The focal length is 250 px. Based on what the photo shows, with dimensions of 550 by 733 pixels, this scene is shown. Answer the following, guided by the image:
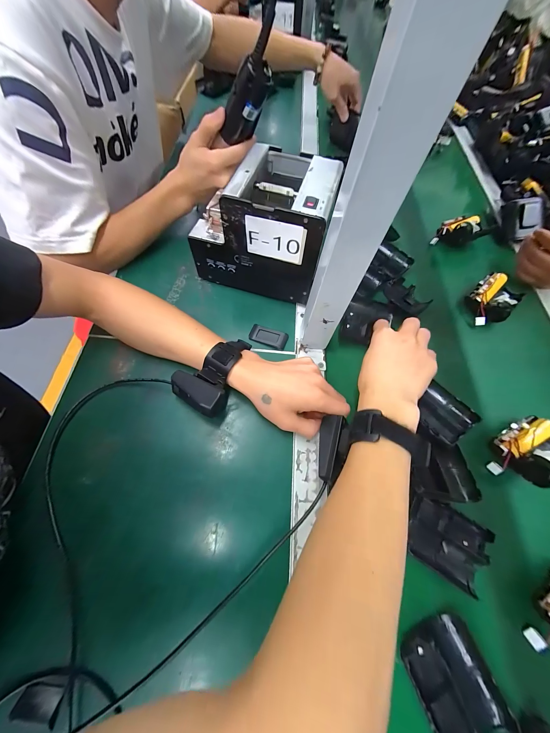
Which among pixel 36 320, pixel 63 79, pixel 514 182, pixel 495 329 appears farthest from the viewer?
pixel 36 320

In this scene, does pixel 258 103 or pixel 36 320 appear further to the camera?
pixel 36 320

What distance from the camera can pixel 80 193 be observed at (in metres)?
0.314

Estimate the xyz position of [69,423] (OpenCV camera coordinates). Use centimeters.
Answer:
(-25.0, 7.0, 29.8)

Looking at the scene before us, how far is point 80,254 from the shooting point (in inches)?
13.55

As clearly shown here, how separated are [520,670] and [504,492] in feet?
0.558

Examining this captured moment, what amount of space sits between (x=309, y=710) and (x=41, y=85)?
533 millimetres

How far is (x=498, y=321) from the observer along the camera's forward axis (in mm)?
406

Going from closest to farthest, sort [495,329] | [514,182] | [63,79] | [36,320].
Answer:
[63,79] → [495,329] → [514,182] → [36,320]

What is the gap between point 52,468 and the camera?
0.277 meters

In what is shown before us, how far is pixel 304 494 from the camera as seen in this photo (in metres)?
0.285

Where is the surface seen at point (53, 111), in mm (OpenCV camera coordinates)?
(-240, -277, 266)

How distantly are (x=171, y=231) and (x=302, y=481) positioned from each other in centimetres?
46.1

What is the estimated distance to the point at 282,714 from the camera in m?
0.114

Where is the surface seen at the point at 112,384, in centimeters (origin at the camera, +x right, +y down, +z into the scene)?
(-21.2, 2.3, 32.1)

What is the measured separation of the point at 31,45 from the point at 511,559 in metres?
0.747

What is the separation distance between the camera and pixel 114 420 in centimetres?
31.9

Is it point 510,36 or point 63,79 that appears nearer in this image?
point 63,79

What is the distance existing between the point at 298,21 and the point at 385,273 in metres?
1.044

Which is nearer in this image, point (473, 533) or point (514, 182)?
point (473, 533)

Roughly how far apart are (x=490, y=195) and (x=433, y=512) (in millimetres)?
712

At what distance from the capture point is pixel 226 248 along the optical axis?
1.101ft

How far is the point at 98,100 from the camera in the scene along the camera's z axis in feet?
1.067
